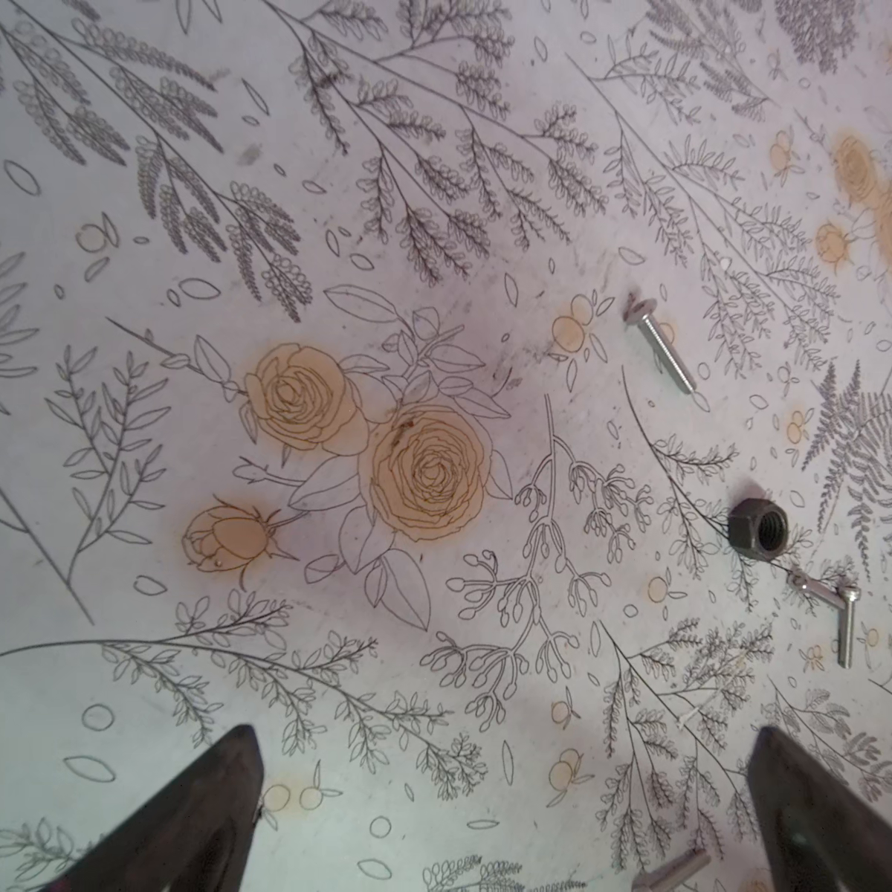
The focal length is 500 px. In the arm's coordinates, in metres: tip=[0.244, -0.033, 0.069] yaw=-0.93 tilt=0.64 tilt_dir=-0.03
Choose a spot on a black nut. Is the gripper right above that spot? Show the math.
Black nut: at (759, 528)
Where the gripper would land: (426, 643)
Gap right in the image ~ 0.136 m
Gap up in the image ~ 0.027 m
Image right, in the arm's axes = (cos(yaw), sin(yaw)) = (cos(-0.93), sin(-0.93)) = (0.598, -0.802)
Image up, in the arm's axes = (-sin(yaw), cos(yaw)) = (0.802, 0.598)
Move = gap right * image right + gap up * image up = 0.136 * (0.598, -0.802) + 0.027 * (0.802, 0.598) = (0.103, -0.093) m
Goal = tip + move = (0.244, -0.033) + (0.103, -0.093) = (0.347, -0.126) m
Length of the move = sqrt(0.103**2 + (-0.093)**2) = 0.139 m
Lined up (within 0.02 m)? 0.139 >= 0.02, so no
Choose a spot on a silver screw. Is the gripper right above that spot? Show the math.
Silver screw: at (640, 308)
Where the gripper would land: (426, 643)
Gap right in the image ~ 0.078 m
Gap up in the image ~ 0.104 m
Image right, in the arm's axes = (cos(yaw), sin(yaw)) = (cos(-0.93), sin(-0.93)) = (0.598, -0.802)
Image up, in the arm's axes = (-sin(yaw), cos(yaw)) = (0.802, 0.598)
Move = gap right * image right + gap up * image up = 0.078 * (0.598, -0.802) + 0.104 * (0.802, 0.598) = (0.130, 0.000) m
Goal = tip + move = (0.244, -0.033) + (0.130, 0.000) = (0.374, -0.033) m
Length of the move = sqrt(0.130**2 + 0.000**2) = 0.130 m
Lined up (within 0.02 m)? 0.130 >= 0.02, so no
